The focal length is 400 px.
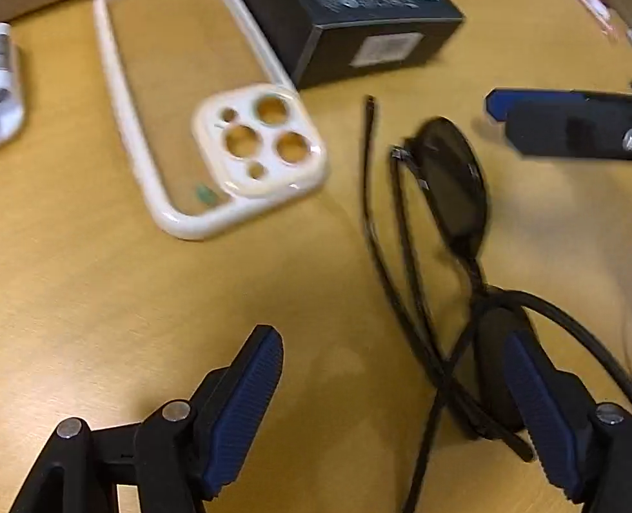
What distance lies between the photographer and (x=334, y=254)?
0.157 metres

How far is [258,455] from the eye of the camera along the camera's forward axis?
4.88 inches

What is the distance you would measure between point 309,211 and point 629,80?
1.669 ft

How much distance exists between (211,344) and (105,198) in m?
0.067

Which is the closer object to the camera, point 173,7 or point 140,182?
point 140,182

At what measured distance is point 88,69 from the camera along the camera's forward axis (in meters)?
0.145

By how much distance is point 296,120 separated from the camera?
0.155 m

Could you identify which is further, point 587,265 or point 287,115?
point 587,265

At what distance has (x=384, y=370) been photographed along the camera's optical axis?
14.7cm

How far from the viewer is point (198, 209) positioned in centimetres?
14.0

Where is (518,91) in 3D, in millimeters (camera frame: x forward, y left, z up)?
(171, -102, 85)

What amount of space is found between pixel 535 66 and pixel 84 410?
371mm

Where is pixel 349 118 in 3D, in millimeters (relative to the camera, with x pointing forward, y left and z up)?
(181, -15, 66)

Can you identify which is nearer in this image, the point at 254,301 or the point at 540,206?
the point at 254,301

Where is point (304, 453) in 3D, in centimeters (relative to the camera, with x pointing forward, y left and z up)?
(12.9, 0.7, -6.9)

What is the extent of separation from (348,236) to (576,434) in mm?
116

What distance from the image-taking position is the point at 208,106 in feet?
0.479

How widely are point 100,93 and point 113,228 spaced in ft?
0.207

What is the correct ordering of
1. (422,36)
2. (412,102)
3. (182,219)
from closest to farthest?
(182,219) < (422,36) < (412,102)

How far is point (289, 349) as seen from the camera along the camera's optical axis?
0.458 feet

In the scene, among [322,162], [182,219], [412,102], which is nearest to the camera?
[182,219]

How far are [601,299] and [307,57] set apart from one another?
0.219 meters

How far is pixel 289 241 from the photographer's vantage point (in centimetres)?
15.3
